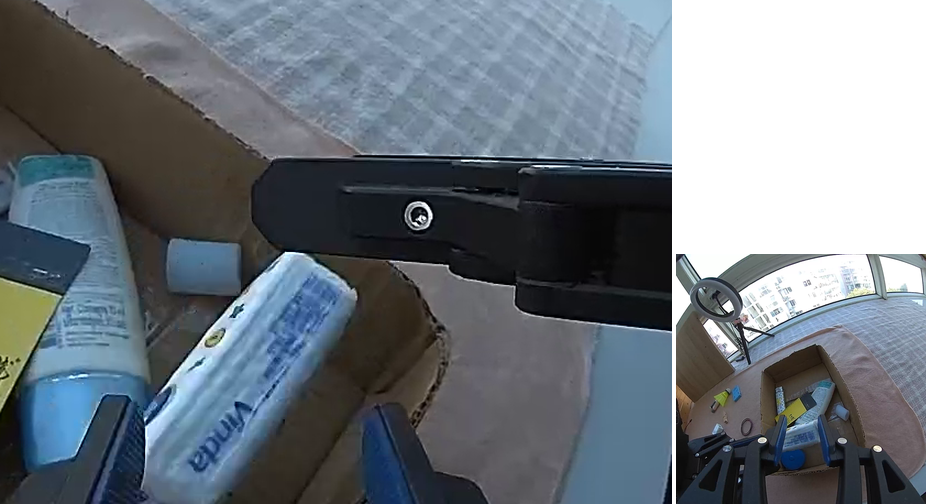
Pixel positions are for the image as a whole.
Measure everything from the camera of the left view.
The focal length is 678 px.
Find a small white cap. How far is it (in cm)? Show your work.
Pixel: (204, 266)
Edge pixels: (165, 266), (242, 269)
Span in the image = sqrt((242 - 165)**2 + (269 - 266)**2) = 77 px
True span ~ 3.0 cm
Depth = focal length * true span / span in the image = 678 * 3.0 / 77 = 26.4 cm
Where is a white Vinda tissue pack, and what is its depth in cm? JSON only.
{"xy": [250, 379], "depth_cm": 14.7}
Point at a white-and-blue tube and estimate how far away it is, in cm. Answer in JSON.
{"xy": [80, 301], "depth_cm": 22.0}
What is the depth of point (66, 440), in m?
0.188
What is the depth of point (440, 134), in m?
0.430
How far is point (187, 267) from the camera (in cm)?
26.5
